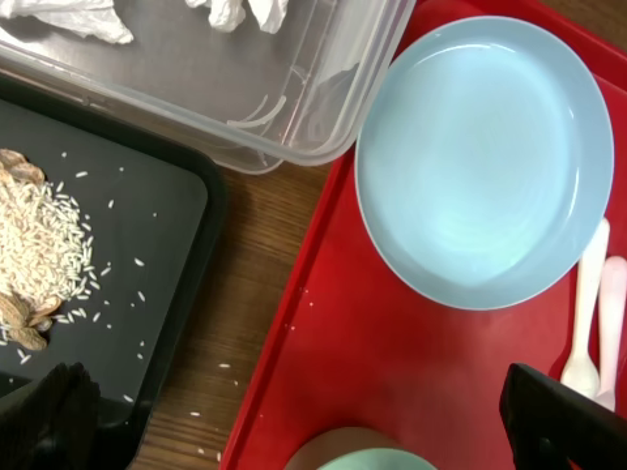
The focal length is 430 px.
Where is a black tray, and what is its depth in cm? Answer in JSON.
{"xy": [170, 183], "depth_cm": 24.9}
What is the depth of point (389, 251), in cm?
27.5
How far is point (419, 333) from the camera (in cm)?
29.4
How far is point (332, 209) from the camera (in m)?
0.271
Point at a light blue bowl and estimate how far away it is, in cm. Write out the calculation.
Location: (486, 139)
Endpoints: (420, 293), (550, 34)
Apparent size = √((550 − 420)² + (293 − 34)²) = 290 px
Actual size ≈ 18.8 cm
Distance from the camera = focal length × actual size / apparent size = 430 × 18.8 / 290 = 27.9 cm
